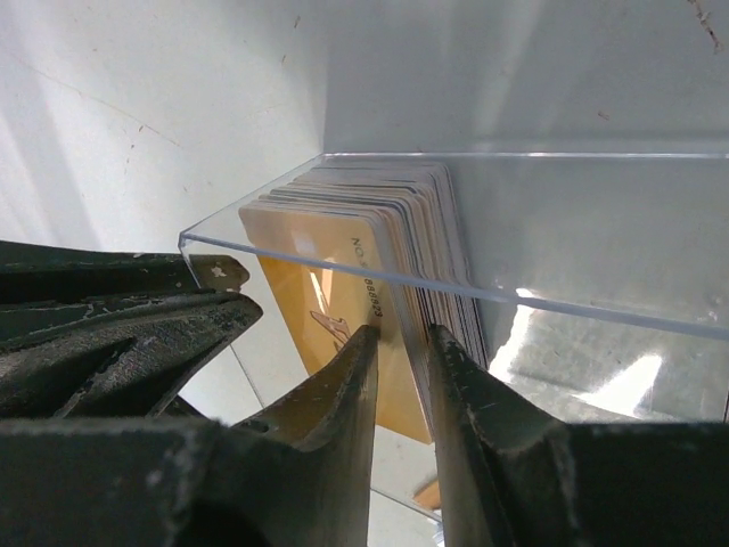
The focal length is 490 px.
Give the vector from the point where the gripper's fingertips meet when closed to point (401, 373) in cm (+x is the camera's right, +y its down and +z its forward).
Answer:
(-0.1, 1.2, 0.0)

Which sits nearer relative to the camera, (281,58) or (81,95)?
(281,58)

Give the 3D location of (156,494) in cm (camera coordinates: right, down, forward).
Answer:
(-1.3, 1.4, 3.3)

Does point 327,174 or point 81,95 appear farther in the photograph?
point 81,95

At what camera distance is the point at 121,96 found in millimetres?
242

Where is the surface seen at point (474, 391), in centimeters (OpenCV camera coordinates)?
(2.1, 2.2, 9.1)

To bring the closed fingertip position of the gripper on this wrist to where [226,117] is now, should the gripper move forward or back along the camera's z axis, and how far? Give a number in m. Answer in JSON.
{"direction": "forward", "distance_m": 0.053}

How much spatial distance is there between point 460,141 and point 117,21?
162mm

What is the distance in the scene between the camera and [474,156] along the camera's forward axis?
5.55 inches

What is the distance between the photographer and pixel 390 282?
12.8 cm

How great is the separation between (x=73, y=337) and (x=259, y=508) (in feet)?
0.361

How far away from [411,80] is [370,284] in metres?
0.060

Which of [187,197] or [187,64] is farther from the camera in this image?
[187,197]

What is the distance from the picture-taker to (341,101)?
16.1 centimetres

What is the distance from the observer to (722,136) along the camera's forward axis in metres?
0.100

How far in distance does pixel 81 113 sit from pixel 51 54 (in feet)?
0.098

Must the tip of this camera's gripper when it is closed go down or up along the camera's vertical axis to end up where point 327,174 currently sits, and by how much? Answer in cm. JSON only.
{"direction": "up", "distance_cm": 5.0}

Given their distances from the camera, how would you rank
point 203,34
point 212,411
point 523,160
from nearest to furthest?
point 523,160 → point 203,34 → point 212,411

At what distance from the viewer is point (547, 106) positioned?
0.394 ft

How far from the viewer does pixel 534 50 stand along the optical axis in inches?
4.51

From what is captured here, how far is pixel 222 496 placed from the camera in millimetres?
33

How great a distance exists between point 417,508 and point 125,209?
0.849 ft

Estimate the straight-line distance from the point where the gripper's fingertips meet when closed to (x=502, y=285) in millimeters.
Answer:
39

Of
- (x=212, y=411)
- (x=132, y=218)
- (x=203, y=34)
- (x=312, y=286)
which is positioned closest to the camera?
(x=312, y=286)

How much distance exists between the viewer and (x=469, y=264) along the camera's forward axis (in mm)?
164

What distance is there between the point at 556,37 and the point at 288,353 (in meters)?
0.225

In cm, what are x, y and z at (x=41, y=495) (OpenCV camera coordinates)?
(-2.1, 1.5, 3.4)
